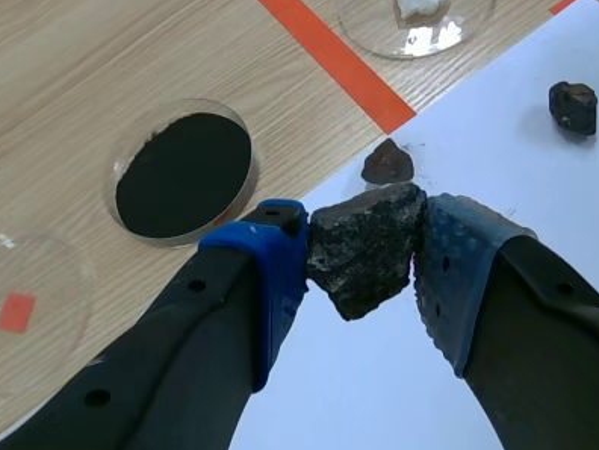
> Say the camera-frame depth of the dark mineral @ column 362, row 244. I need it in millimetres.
131 mm
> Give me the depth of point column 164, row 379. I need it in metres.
0.080 m
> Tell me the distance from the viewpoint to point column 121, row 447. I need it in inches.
2.7 in
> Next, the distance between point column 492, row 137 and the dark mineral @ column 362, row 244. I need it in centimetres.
19.6 cm
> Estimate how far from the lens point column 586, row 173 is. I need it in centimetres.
28.2 cm
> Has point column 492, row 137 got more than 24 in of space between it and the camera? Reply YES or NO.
NO
